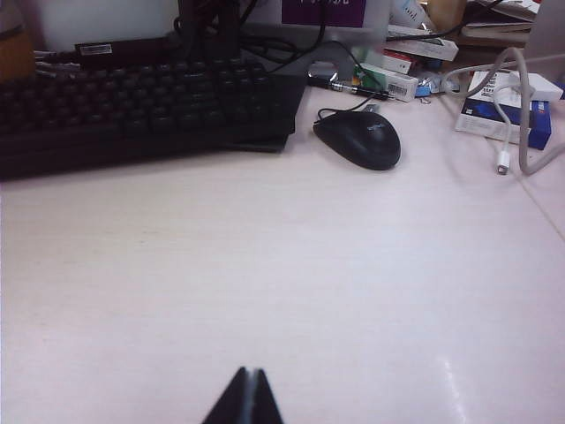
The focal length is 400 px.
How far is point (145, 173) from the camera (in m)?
0.386
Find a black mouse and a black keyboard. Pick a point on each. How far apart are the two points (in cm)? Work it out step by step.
Black mouse: pixel (364, 137), depth ≈ 39.9 cm
Black keyboard: pixel (102, 117), depth ≈ 38.4 cm
Gap across the image ≈ 25.3 cm
Depth gap = 39.9 - 38.4 = 1.5 cm
Total distance = √(gap across the image² + depth gap²) = √(25.3² + 1.5²) = 25.3 cm
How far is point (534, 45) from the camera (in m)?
0.563
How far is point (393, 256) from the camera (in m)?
0.303
